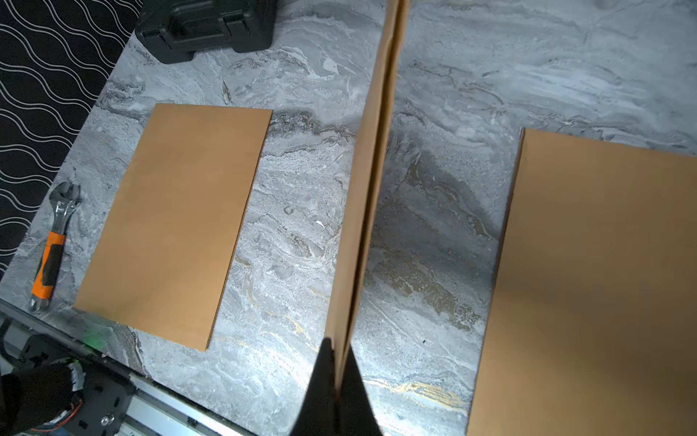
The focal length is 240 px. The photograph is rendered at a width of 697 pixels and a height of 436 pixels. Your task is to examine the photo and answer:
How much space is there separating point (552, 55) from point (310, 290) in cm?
44.6

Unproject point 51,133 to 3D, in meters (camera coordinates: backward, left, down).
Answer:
(-0.489, 0.575, -0.150)

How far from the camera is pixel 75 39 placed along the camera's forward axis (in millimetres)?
497

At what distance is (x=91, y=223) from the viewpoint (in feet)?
1.34

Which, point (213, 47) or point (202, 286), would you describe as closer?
point (202, 286)

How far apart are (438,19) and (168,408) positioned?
64.4 cm

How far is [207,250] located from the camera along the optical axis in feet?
1.16

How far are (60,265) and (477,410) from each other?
2.049 feet

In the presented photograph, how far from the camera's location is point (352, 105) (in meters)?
0.38

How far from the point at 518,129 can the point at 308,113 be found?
294mm

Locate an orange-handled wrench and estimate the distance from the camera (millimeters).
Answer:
(53, 249), 397 millimeters

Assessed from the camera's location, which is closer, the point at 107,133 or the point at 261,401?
the point at 261,401

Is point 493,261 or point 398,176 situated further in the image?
point 398,176

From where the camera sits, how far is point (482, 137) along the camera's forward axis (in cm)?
32.4

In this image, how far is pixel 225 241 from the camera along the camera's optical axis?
353 mm

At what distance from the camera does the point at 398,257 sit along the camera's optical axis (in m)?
0.30

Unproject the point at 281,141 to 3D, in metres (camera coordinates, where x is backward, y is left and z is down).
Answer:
(-0.382, 0.088, -0.105)

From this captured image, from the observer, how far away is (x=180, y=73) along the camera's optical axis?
1.529ft
